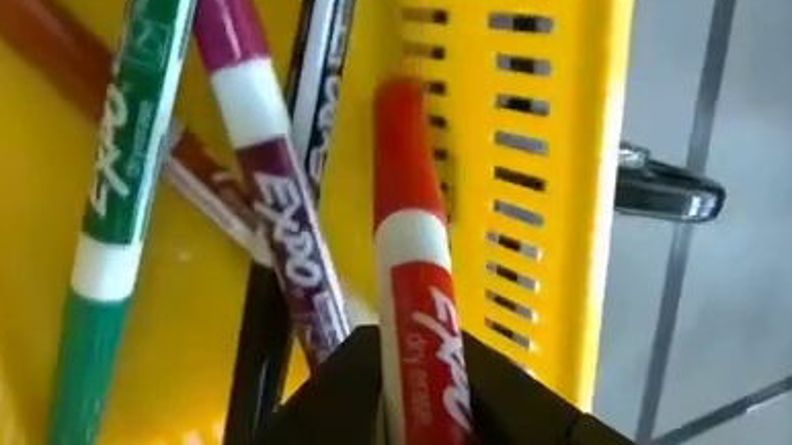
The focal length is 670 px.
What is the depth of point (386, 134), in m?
0.115
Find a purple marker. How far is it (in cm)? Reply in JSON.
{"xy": [226, 23], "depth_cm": 10.4}
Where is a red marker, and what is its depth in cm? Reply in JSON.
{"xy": [427, 392], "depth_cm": 8.3}
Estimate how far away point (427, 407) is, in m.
0.082
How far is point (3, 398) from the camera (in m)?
0.126
